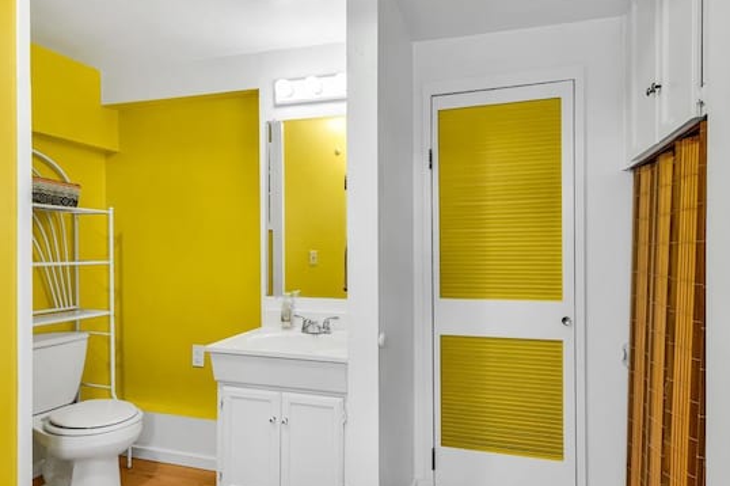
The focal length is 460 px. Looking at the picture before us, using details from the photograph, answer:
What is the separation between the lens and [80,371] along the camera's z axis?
8.90ft

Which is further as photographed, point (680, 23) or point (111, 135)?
point (111, 135)

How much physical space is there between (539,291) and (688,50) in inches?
48.7

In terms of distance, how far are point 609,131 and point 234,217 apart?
2113 millimetres

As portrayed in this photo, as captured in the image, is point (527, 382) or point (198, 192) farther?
point (198, 192)

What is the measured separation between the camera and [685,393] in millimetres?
1344

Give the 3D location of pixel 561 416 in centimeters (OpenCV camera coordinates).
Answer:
(96, 85, 221)

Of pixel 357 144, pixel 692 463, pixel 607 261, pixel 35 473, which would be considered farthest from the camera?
pixel 35 473

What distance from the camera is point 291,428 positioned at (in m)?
2.03

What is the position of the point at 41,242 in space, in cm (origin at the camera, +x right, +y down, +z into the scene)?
(-188, 0, 274)

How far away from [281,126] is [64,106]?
51.9 inches

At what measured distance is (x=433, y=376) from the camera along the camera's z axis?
7.91 ft

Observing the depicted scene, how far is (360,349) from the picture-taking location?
1.76 meters

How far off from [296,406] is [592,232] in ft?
5.26

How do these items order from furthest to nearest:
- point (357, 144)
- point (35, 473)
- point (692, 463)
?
point (35, 473)
point (357, 144)
point (692, 463)

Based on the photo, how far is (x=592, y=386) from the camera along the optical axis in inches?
85.4

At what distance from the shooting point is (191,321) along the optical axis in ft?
9.64

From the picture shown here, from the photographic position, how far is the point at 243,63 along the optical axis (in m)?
2.70

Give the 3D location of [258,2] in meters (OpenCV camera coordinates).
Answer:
(-0.48, -1.10, 2.15)

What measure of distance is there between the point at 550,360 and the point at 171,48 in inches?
104

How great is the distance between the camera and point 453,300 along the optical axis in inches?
94.1

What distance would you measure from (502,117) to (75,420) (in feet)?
8.60
